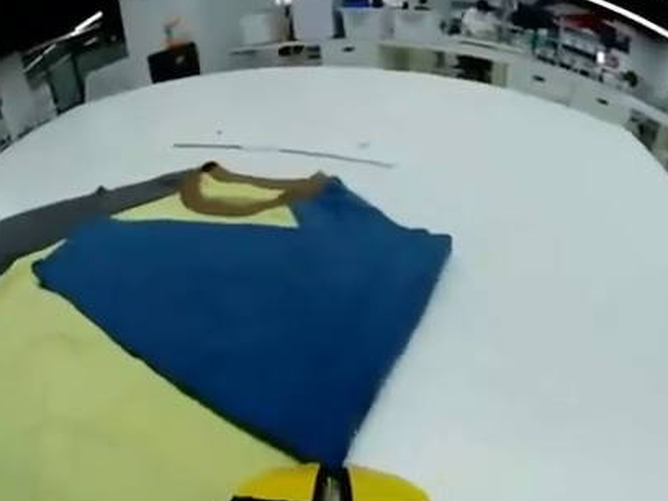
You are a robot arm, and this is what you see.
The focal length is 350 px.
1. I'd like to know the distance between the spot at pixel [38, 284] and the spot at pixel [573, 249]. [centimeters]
41.3 cm
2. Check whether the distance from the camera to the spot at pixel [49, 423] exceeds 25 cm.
no
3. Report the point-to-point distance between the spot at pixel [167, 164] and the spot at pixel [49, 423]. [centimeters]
31.0 cm
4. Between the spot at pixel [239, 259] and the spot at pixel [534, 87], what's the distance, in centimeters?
210.7 cm
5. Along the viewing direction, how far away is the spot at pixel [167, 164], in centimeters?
36.0 cm
